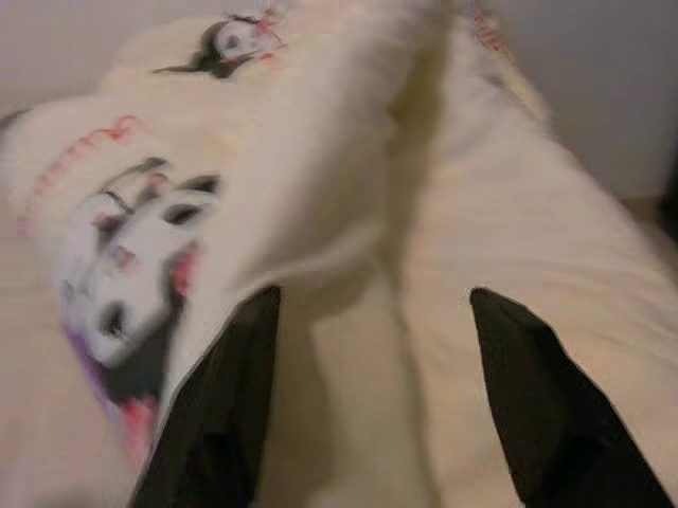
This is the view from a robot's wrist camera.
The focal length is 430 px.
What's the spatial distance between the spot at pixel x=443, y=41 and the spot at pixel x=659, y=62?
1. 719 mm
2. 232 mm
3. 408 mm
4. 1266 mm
1. 719 mm
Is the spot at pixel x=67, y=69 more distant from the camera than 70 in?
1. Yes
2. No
2. No
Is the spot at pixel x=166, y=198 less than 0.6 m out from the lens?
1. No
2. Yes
2. Yes
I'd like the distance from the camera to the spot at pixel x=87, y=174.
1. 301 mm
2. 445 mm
1. 301 mm
